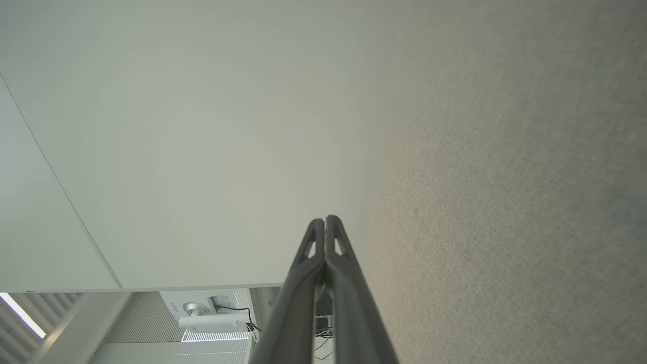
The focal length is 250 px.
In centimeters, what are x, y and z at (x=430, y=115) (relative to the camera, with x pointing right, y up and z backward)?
(10.2, 8.4, -23.7)

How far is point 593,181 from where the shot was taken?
4.14 inches

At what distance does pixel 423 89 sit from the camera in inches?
9.96

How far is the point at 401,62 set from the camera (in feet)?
1.029

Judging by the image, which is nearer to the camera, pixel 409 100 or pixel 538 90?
pixel 538 90

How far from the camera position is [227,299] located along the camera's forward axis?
1.247m

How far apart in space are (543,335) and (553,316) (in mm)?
14

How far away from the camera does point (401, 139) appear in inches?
12.30

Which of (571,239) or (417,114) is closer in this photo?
(571,239)

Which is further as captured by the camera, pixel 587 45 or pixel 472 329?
pixel 472 329

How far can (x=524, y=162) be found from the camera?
0.138 metres

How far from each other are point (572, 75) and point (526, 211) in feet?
0.230

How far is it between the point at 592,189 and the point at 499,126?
6.5 cm

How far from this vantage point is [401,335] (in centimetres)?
32.3

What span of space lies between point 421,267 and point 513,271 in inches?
4.49

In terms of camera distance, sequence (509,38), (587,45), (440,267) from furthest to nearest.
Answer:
1. (440,267)
2. (509,38)
3. (587,45)

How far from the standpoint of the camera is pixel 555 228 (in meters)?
0.122

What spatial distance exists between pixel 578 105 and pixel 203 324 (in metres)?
1.504

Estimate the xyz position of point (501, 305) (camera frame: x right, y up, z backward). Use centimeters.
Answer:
(11.4, -6.6, -15.7)

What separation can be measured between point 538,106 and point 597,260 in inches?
3.18

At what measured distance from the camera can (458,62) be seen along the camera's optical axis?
0.639 feet

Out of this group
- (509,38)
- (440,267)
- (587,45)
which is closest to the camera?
(587,45)

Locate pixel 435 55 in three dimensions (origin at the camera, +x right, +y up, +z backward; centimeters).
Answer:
(10.4, 13.7, -22.9)
